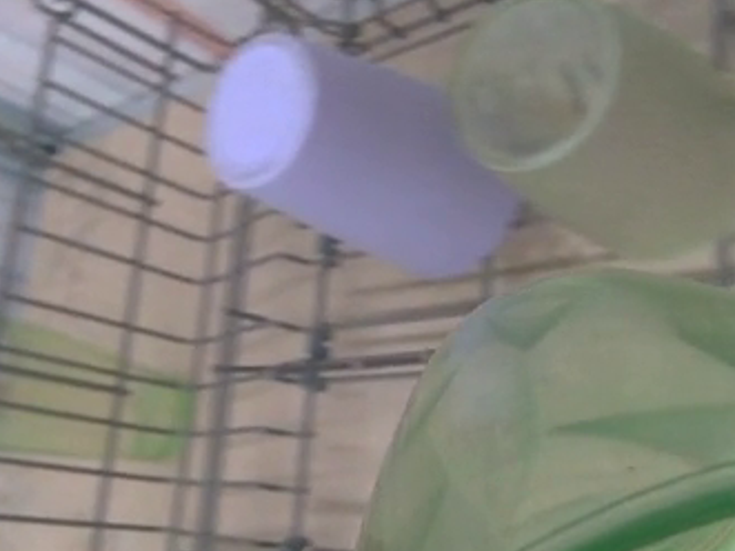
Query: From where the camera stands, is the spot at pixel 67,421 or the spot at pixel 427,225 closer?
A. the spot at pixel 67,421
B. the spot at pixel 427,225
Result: B. the spot at pixel 427,225
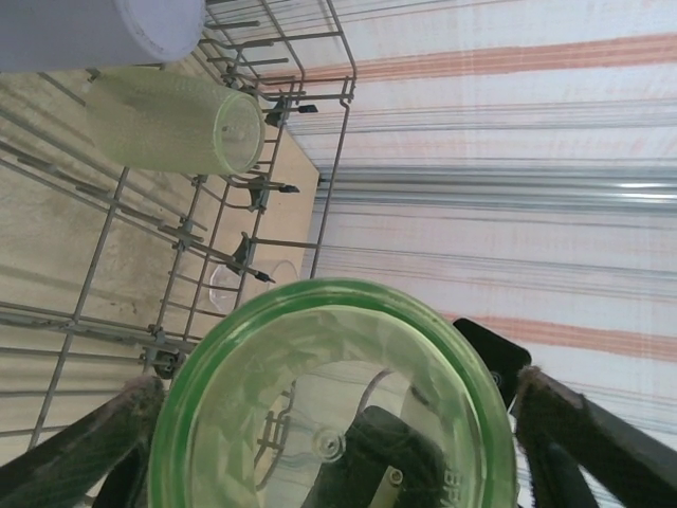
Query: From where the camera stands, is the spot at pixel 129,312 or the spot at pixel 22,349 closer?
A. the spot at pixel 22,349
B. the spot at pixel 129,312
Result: A. the spot at pixel 22,349
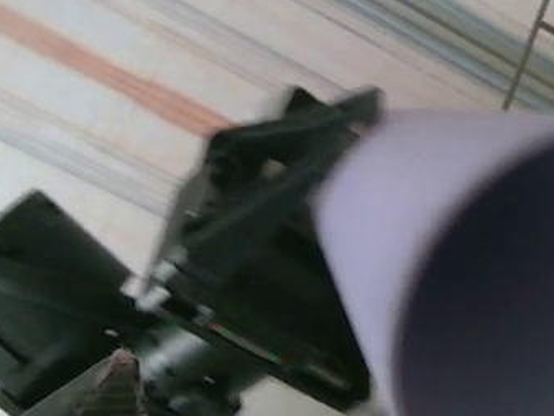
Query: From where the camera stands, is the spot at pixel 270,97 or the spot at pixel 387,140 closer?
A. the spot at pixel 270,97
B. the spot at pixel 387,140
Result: B. the spot at pixel 387,140
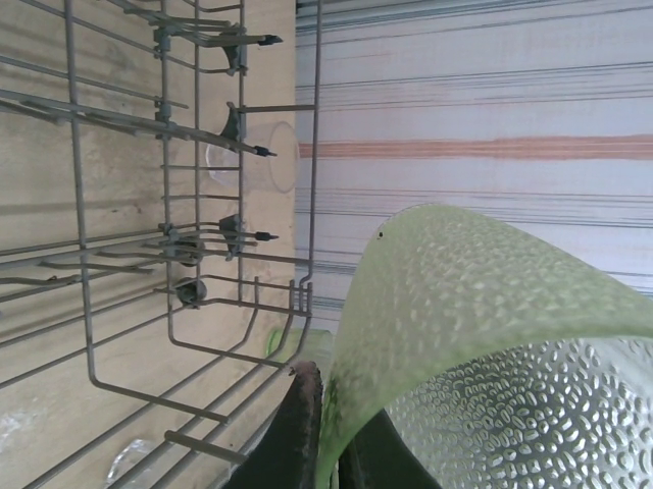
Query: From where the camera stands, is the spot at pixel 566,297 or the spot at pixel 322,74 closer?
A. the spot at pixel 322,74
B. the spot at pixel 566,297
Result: B. the spot at pixel 566,297
